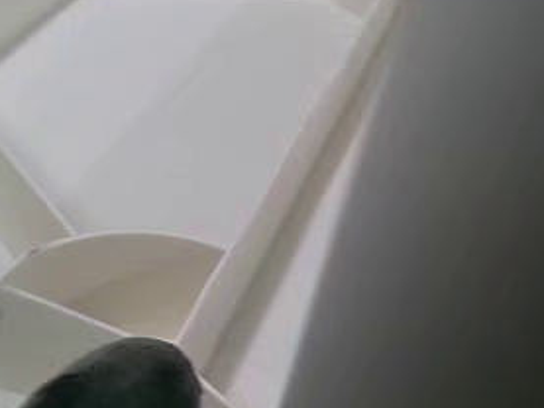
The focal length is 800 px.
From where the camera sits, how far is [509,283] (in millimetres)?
50

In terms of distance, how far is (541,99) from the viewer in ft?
0.195

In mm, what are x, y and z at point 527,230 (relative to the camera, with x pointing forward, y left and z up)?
(48, -15, -2)

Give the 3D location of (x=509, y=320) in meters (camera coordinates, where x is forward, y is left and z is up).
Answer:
(0.052, -0.016, -0.008)

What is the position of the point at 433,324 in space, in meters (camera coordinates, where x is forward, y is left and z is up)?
(0.053, -0.011, -0.008)

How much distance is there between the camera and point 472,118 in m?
0.066

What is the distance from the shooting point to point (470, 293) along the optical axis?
0.167ft

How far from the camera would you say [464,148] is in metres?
0.066

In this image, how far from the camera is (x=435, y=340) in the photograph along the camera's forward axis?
0.054 meters

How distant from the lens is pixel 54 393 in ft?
0.263

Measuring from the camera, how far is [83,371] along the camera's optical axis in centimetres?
8.4

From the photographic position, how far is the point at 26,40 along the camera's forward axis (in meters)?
0.238
